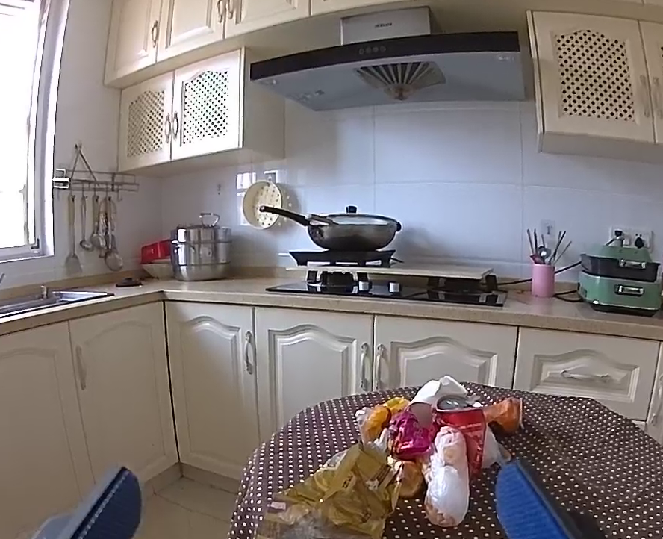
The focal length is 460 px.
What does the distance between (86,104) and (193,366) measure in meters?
1.360

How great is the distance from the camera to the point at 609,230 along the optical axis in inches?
58.93

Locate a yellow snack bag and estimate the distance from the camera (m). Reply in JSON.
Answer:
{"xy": [351, 496], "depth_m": 0.372}

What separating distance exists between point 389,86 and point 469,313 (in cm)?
88.6

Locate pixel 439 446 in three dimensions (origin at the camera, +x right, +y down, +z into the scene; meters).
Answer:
(0.112, 0.178, 0.437)

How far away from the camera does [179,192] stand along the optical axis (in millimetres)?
2306

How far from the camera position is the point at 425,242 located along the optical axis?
1.801m

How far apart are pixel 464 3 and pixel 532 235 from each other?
87.2cm

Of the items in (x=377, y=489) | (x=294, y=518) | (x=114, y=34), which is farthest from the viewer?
(x=114, y=34)

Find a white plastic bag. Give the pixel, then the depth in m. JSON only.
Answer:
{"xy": [443, 488], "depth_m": 0.372}

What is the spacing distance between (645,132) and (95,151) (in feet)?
7.307

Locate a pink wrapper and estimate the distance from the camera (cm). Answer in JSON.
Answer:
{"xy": [405, 435], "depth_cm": 46.4}

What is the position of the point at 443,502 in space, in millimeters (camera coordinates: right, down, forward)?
(103, 205, 367)

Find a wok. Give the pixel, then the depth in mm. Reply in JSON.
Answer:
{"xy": [351, 231], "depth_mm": 1568}

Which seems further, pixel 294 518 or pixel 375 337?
pixel 375 337

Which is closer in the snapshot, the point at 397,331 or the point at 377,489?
the point at 377,489

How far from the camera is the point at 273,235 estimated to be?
6.852ft

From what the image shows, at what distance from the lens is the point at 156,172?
2.151m

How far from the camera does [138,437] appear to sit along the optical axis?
1.493 meters

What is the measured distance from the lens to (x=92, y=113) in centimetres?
191.6

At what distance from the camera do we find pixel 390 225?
1.599m

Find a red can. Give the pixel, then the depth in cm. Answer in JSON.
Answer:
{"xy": [467, 424], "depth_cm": 44.8}
